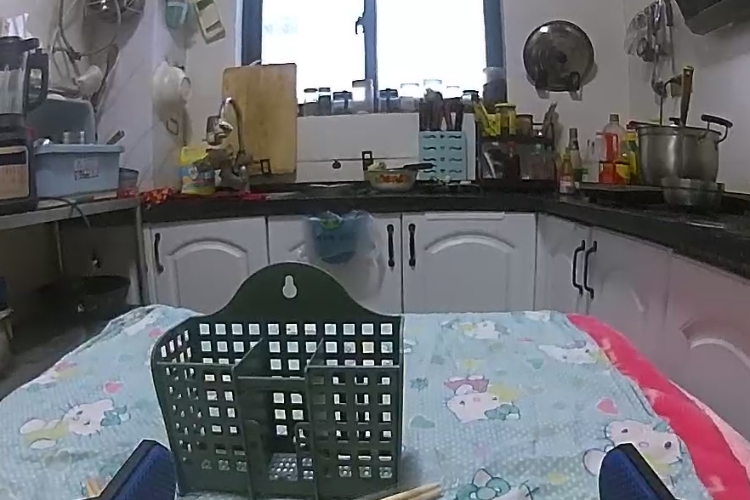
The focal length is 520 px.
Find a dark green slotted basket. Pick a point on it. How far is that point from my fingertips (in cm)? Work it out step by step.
Where the fingertips would meet: pixel (392, 448), depth ≈ 12.9 cm
Dark green slotted basket: pixel (281, 389), depth ≈ 34.3 cm
Ahead = object depth - fingertip depth = 34.3 - 12.9 = 21.4 cm
Right of the fingertips ≈ -7.2 cm
Down from the fingertips ≈ 2.0 cm
Straight-line distance = √(ahead² + right² + down²) = √(21.4² + (-7.2)² + 2.0²) = 22.7 cm
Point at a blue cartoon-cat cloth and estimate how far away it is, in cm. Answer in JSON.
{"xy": [508, 400], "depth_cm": 52.6}
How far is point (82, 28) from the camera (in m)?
1.539
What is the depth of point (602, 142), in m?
1.660
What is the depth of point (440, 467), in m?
0.408
